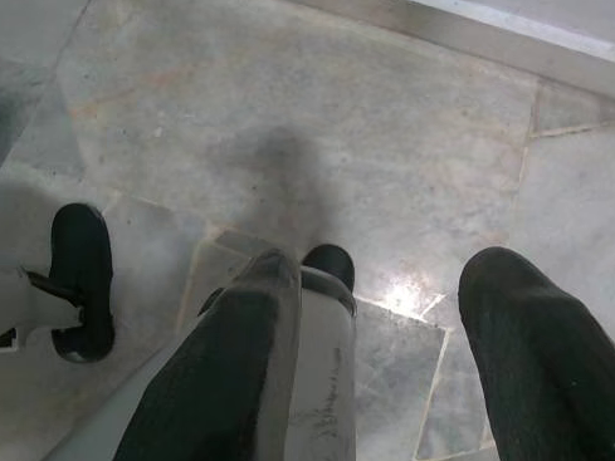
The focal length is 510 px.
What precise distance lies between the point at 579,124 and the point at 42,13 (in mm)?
686

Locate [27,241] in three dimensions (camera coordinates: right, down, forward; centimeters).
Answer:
(-35.7, 1.5, 66.7)

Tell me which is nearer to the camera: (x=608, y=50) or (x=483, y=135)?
(x=608, y=50)

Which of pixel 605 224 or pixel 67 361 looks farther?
pixel 67 361

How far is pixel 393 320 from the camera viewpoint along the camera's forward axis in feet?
2.022

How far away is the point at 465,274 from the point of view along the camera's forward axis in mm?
99

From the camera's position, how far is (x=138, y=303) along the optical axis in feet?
2.132

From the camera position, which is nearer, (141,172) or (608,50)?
(608,50)

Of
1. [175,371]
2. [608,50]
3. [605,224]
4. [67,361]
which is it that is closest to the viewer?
[175,371]

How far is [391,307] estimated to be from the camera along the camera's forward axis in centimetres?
61.7

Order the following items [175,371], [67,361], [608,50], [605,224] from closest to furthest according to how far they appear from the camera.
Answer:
[175,371] → [608,50] → [605,224] → [67,361]

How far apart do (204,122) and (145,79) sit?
93 millimetres

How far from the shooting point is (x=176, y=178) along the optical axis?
64.8 centimetres

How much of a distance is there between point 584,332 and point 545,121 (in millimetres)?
614

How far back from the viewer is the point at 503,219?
1.990 ft

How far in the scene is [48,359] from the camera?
66.3 centimetres

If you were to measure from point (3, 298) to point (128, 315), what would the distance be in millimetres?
228

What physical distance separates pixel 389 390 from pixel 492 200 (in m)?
0.265

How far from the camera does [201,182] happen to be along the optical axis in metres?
0.644

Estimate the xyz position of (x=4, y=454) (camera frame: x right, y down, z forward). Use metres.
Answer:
(-0.387, 0.286, 0.664)

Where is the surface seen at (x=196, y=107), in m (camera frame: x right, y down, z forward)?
(-0.138, -0.154, 0.647)

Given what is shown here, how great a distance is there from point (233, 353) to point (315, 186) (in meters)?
0.570

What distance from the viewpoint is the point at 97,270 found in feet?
2.092
